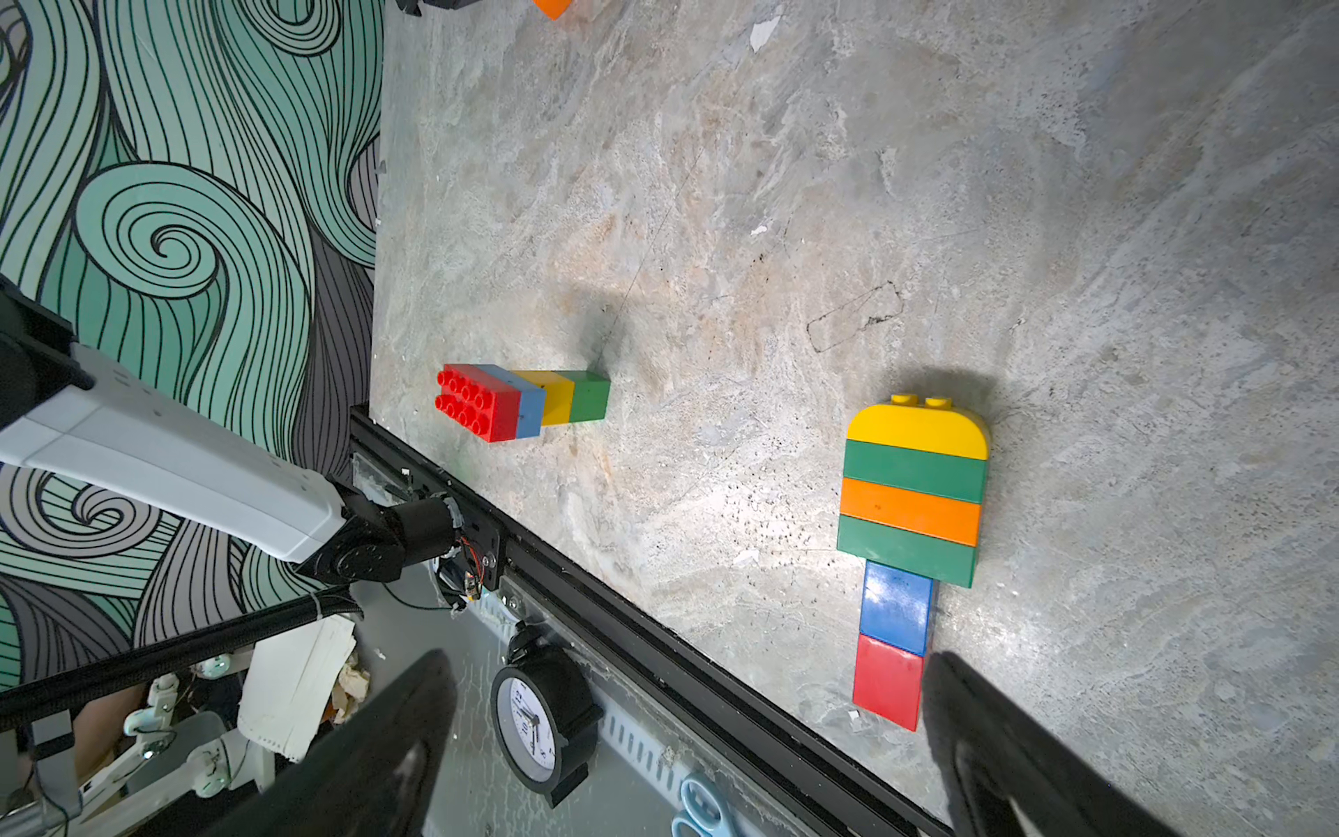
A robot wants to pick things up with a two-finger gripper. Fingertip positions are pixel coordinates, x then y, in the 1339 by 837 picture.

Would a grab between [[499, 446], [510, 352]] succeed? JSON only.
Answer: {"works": true}

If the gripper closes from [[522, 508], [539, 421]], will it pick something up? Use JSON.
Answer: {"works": false, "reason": "slips"}

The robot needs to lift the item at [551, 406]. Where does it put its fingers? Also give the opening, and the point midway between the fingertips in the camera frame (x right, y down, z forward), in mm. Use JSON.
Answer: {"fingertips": [[494, 447], [507, 345]], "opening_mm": 69, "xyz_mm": [-126, -10, 328]}

